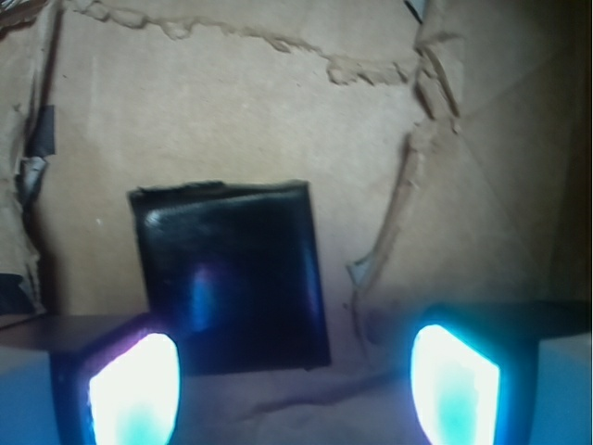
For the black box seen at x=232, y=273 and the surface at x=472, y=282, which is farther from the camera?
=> That's the surface at x=472, y=282.
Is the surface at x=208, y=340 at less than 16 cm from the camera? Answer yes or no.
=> Yes.
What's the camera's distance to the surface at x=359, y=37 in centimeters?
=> Maybe 8.3 cm.
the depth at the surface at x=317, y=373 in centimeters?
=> Roughly 9.4 cm.
